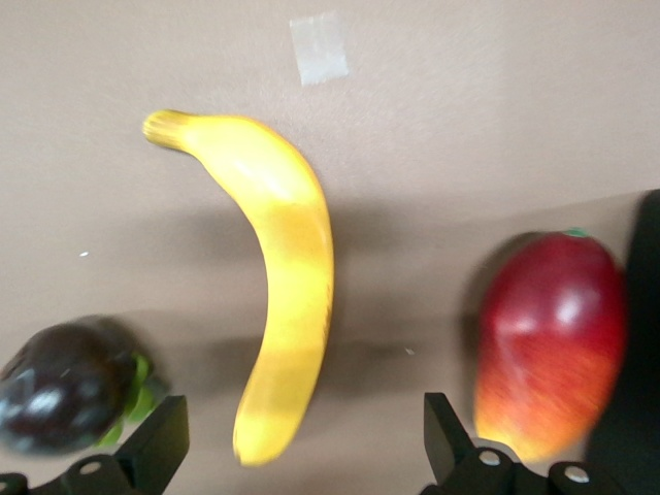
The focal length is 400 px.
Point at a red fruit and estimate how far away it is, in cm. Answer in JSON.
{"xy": [553, 311], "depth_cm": 17.2}
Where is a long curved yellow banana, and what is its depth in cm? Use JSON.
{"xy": [269, 179], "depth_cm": 17.9}
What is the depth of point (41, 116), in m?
0.20
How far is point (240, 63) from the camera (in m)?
0.19
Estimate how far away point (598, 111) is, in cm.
20.3
